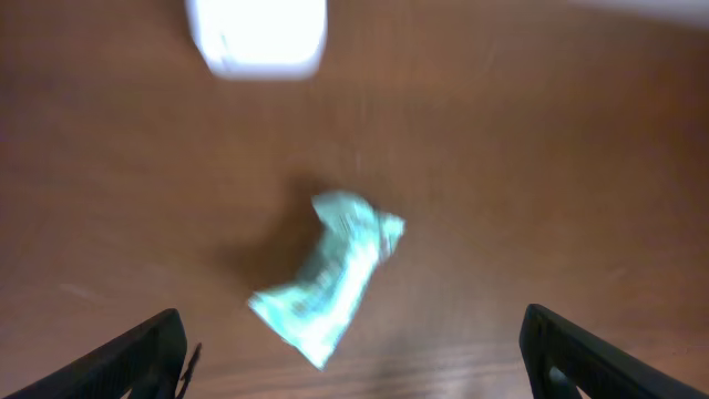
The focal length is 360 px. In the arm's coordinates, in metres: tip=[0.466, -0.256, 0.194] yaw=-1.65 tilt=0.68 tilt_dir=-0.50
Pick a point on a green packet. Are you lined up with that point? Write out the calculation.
Green packet: at (306, 308)
Going straight down, the gripper lands at: (275, 279)
Error right in the picture ≈ 0.014 m
Error up in the picture ≈ -0.014 m
Picture right, in the arm's axes = (cos(yaw), sin(yaw)) = (cos(-1.65), sin(-1.65)) = (-0.079, -0.997)
Picture up, in the arm's axes = (-sin(yaw), cos(yaw)) = (0.997, -0.079)
Move = error right × picture right + error up × picture up = 0.014 × (-0.079, -0.997) + (-0.014) × (0.997, -0.079) = (-0.015, -0.013) m
New position = tip + move = (0.466, -0.256) + (-0.015, -0.013) = (0.451, -0.269) m
Distance to move = √((-0.015)² + (-0.013)²) = 0.01985 m
Lined up (within 0.02 m)? 0.01985 < 0.02, so yes
